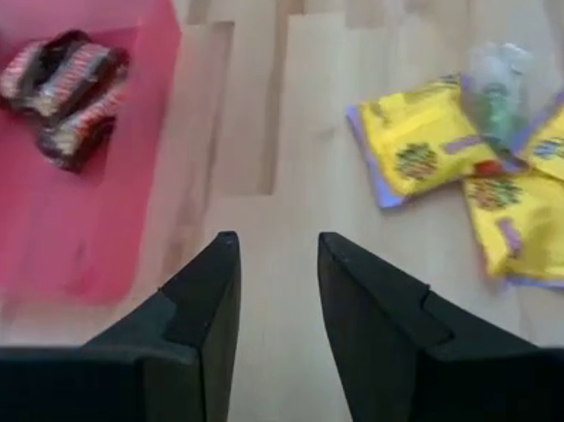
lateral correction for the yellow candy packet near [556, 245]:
right
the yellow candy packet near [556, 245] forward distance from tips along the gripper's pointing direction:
0.107 m
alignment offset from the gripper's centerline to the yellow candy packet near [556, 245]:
right by 0.150 m, down by 0.058 m
